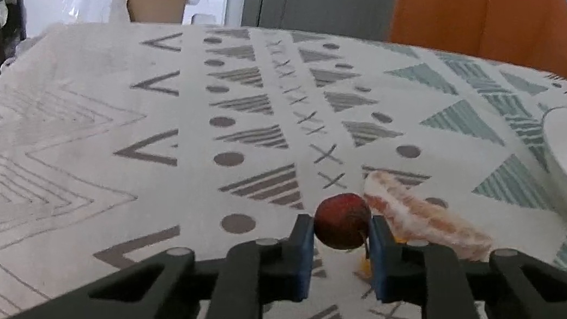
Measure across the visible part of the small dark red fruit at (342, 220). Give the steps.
Real size: about 2.1 cm
Opposite edges: (342, 193), (342, 250)
Apparent size = 250 - 193 = 57 px
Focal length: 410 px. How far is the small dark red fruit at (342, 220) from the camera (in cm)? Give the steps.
Distance = focal length * real size / apparent size = 410 * 2.1 / 57 = 15.1 cm
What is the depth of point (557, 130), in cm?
32.9
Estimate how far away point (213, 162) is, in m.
0.239
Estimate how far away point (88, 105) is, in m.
0.256
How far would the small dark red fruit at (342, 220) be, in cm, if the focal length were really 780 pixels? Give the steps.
Distance = focal length * real size / apparent size = 780 * 2.1 / 57 = 28.7 cm
